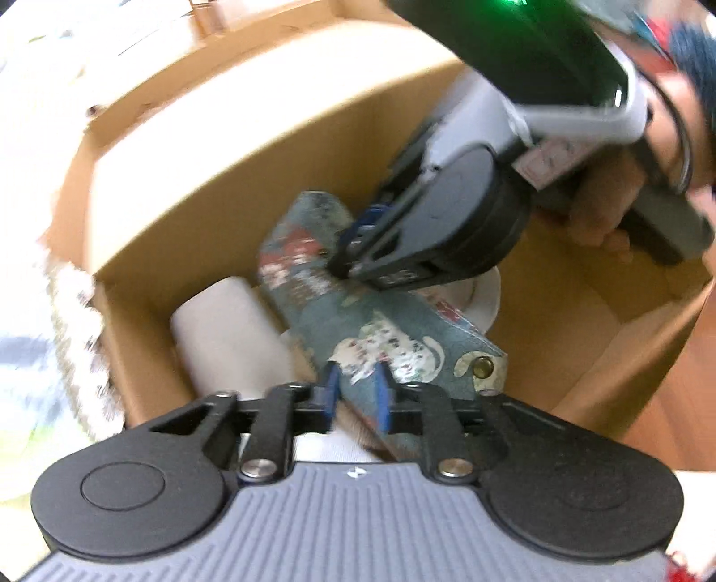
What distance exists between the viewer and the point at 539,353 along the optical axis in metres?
0.238

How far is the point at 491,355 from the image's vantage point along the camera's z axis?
15.1cm

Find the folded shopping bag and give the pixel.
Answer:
(340, 314)

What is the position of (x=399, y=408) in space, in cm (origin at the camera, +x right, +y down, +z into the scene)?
(1.2, 3.5, 9.9)

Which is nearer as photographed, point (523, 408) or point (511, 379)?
point (523, 408)

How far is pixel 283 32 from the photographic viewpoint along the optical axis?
29.8 cm

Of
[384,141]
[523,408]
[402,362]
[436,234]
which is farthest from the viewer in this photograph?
[384,141]

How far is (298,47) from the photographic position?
0.907ft

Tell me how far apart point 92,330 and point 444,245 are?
0.650ft

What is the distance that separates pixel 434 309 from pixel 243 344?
0.136 m

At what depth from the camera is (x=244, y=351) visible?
0.222 meters

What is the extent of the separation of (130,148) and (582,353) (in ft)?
1.456

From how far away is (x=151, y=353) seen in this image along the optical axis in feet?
0.654

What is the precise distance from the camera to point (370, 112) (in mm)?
218

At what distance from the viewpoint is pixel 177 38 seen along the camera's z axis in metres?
0.729

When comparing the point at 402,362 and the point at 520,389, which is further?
the point at 520,389

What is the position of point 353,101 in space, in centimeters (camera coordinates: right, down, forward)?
(-0.5, -13.3, 20.3)

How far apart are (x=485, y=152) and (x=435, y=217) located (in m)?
0.030
